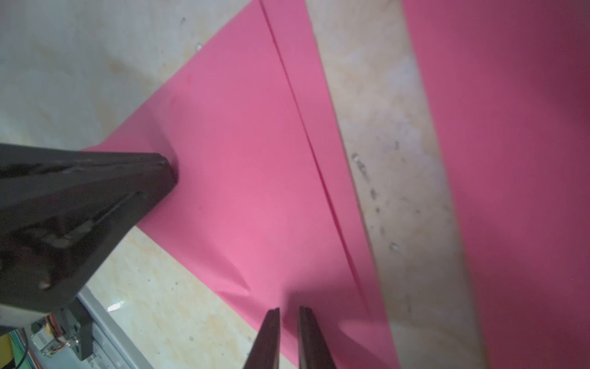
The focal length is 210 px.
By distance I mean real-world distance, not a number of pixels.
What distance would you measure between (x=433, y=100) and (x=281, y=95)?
0.048 metres

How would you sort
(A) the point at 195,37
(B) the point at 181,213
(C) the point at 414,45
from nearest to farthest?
(C) the point at 414,45
(A) the point at 195,37
(B) the point at 181,213

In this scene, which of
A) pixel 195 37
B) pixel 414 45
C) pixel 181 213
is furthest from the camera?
pixel 181 213

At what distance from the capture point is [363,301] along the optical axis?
0.080 metres

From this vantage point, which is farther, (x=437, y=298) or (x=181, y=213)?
(x=181, y=213)

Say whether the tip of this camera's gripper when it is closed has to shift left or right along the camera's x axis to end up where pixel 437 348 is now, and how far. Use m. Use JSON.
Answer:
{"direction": "right", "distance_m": 0.050}

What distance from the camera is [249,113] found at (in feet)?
0.274

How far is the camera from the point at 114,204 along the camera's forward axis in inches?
4.23

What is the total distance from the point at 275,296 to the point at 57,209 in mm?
92

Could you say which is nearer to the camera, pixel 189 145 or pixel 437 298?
pixel 437 298

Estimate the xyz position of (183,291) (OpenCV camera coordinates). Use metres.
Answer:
(-0.071, 0.059, 0.136)

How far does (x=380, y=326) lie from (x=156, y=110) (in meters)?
0.141

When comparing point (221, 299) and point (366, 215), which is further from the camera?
point (221, 299)

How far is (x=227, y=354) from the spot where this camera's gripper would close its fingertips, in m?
0.065

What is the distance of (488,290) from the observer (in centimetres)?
6.1

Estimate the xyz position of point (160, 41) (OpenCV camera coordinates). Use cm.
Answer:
(-6.3, -6.9, 9.9)

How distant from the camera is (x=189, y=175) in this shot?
10.8 cm

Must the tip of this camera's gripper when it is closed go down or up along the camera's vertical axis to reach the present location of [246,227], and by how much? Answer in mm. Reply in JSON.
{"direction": "up", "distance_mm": 36}

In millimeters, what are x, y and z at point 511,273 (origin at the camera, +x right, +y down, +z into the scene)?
(62, 20, 58)

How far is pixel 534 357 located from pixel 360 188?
6.6 cm

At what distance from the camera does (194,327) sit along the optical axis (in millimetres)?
138

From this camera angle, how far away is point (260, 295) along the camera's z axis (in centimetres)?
10.4

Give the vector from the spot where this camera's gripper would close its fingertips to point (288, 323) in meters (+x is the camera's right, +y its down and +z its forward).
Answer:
(-0.002, 0.006, 0.004)

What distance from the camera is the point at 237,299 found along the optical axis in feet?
0.368

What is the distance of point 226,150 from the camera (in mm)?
93

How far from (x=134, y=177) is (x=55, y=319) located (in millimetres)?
295

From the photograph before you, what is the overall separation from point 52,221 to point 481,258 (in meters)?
0.174
